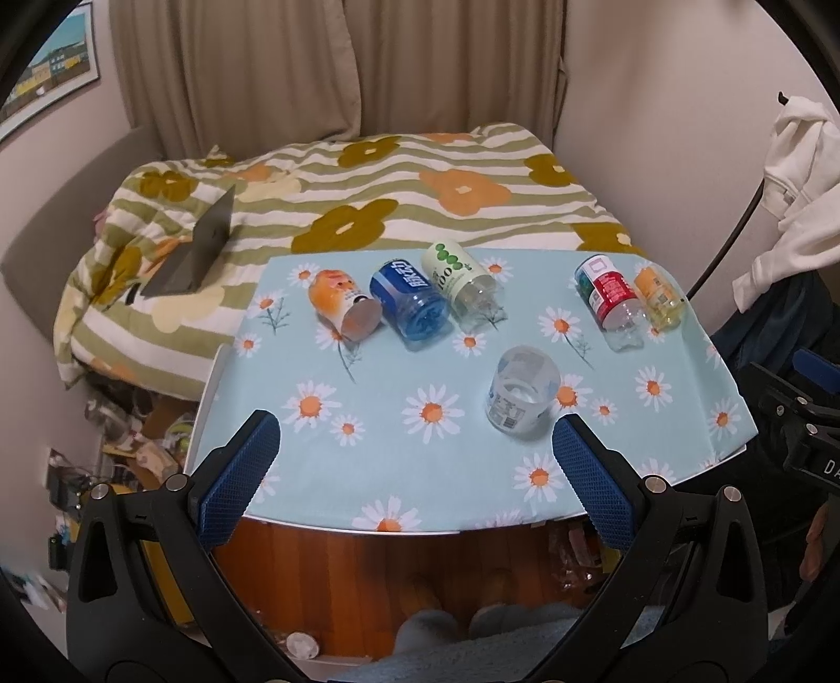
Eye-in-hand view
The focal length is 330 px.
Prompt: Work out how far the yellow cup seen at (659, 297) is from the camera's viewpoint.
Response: 37.3 cm

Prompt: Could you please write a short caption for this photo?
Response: Plastic bottles on a daisy-patterned table

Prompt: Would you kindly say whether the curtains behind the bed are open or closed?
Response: Closed

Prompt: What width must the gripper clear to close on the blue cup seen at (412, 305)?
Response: 6.9 cm

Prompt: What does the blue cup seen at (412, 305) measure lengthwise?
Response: 11.2 cm

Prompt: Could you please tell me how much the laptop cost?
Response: The photo can't show its price.

